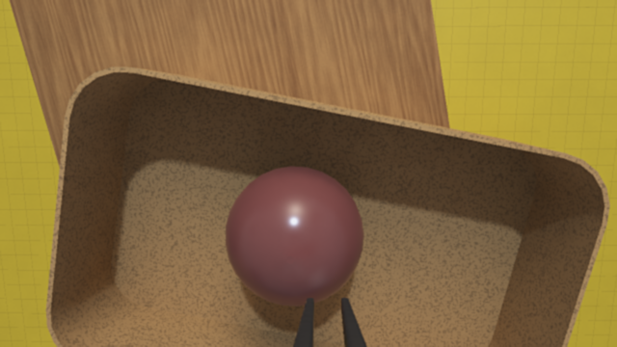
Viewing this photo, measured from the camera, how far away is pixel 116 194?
24.3cm

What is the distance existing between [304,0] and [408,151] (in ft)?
0.319

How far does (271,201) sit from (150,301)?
0.399 ft

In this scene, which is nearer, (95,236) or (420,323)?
(95,236)

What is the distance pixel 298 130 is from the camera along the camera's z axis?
23.9 cm

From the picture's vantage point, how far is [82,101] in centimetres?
18.7

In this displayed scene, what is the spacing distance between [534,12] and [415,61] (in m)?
0.065

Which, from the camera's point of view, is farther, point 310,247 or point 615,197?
point 615,197

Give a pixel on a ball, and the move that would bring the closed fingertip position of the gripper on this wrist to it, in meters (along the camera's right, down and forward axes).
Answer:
(294, 236), offset (-0.012, -0.014, 0.047)

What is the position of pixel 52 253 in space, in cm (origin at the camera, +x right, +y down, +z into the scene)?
(-11.2, 3.5, 19.3)

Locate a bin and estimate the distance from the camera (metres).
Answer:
[414, 192], 0.243 metres

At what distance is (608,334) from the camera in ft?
0.849

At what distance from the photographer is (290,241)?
0.181 meters

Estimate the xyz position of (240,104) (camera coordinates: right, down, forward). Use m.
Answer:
(-0.037, -0.037, 0.238)

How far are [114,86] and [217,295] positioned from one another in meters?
0.129

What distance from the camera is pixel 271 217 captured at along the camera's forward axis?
0.185 metres

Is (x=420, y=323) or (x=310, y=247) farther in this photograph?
(x=420, y=323)

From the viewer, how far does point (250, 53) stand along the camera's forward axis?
236 mm

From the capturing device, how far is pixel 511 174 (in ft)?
0.789
